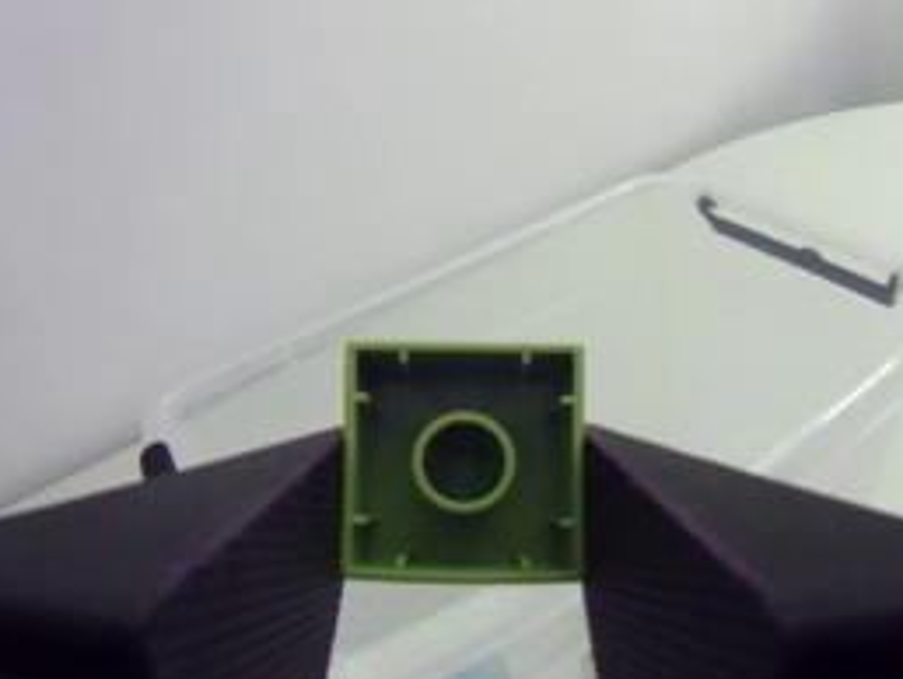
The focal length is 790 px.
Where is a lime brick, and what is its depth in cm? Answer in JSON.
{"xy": [463, 463], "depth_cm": 10.5}
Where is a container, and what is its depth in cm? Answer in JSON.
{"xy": [771, 267], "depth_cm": 34.9}
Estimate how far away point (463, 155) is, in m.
0.697
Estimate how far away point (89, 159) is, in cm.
51.8
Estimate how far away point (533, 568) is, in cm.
9.9
